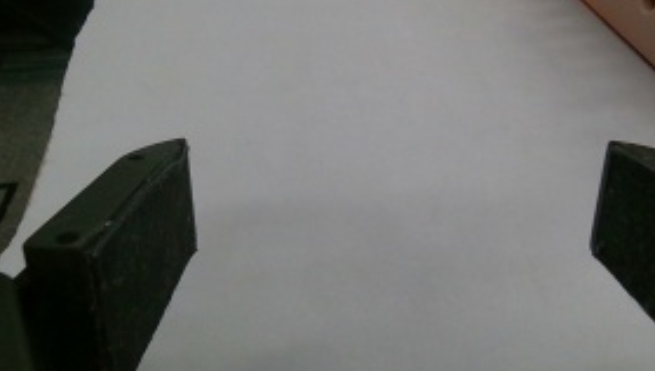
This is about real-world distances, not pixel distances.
est. distance pixel (332, 358) to pixel (397, 123) ... 9.5 centimeters
pixel (200, 191) depth (from camera) ... 17.0 centimeters
distance pixel (200, 191) to pixel (458, 327) ... 9.1 centimeters
camera proximity pixel (200, 78) vs pixel (508, 34) ... pixel (200, 78)
